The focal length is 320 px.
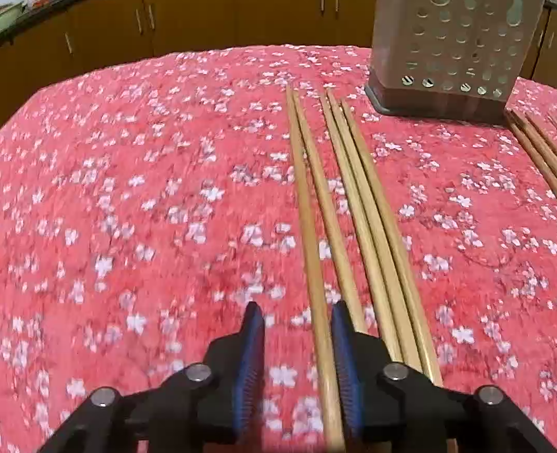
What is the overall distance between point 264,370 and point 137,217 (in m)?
0.11

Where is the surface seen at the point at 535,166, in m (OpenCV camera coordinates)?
(0.206, -0.050, 0.194)

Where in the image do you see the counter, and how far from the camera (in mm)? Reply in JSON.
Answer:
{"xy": [100, 207], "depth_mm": 178}

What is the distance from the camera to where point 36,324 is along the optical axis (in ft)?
0.42

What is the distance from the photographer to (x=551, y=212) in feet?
0.53

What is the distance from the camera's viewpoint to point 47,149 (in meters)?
0.23

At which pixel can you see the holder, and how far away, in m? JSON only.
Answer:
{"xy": [454, 30], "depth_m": 0.173}

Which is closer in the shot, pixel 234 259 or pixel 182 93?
pixel 234 259

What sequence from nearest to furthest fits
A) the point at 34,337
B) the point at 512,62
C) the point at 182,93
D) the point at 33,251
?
1. the point at 34,337
2. the point at 33,251
3. the point at 512,62
4. the point at 182,93

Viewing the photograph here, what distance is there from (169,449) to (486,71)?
0.970 ft

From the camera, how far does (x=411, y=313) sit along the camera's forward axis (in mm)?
124

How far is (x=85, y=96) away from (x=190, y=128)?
0.19m

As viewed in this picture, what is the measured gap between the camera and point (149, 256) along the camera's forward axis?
6.02 inches

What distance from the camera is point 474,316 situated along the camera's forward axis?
0.12 m

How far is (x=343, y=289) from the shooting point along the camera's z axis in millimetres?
136

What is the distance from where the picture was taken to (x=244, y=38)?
3.868 ft

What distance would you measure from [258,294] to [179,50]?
4.546ft

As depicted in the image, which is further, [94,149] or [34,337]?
[94,149]

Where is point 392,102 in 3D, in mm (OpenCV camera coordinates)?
(89, -99, 229)
